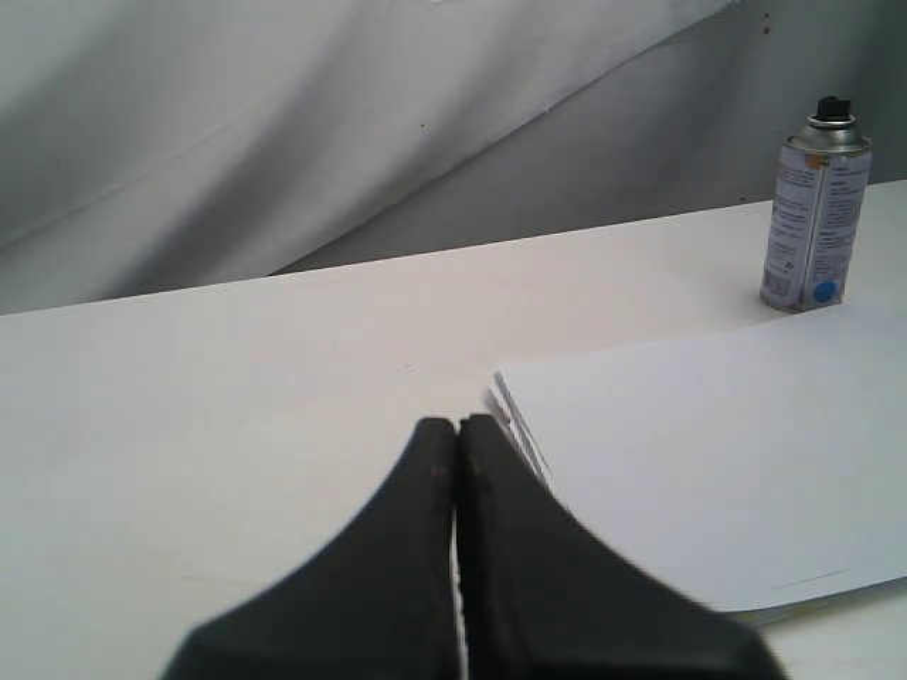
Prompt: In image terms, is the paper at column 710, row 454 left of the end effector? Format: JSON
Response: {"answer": false}

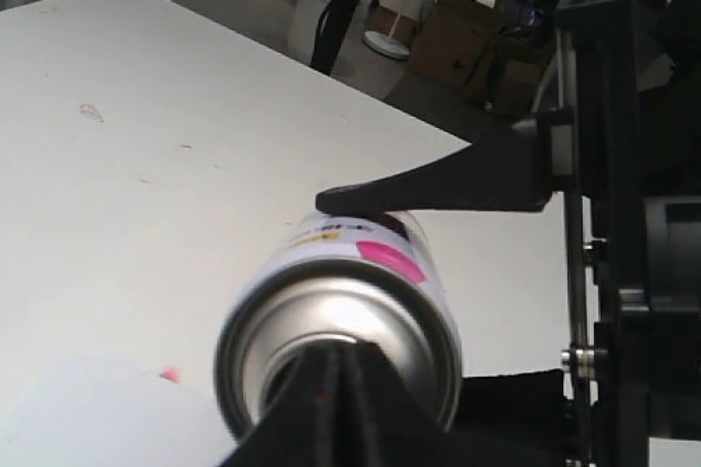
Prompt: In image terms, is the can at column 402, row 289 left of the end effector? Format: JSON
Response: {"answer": false}

